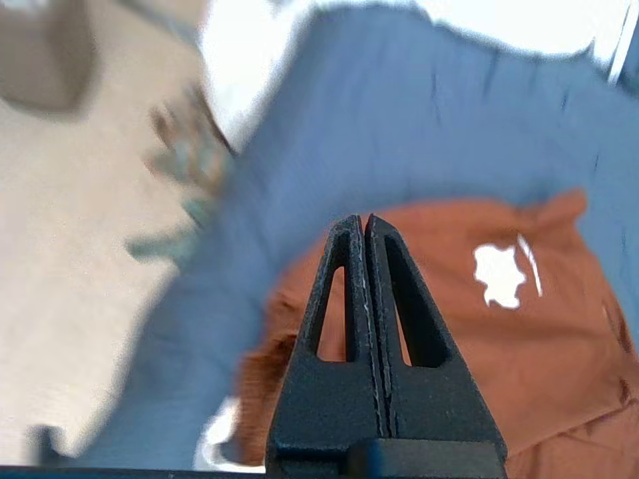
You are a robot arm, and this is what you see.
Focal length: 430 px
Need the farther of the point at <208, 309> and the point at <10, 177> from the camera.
The point at <10, 177>.

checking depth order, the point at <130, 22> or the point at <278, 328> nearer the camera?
The point at <278, 328>.

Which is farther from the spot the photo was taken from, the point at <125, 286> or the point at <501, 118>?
The point at <125, 286>.

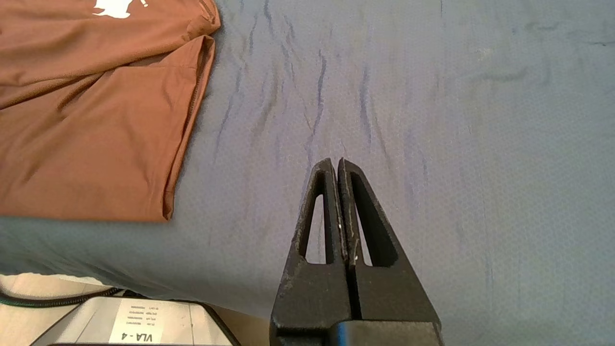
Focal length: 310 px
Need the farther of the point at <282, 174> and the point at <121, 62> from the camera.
The point at <121, 62>.

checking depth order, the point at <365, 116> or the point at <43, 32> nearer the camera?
The point at <365, 116>.

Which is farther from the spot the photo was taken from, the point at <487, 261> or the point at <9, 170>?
The point at <9, 170>.

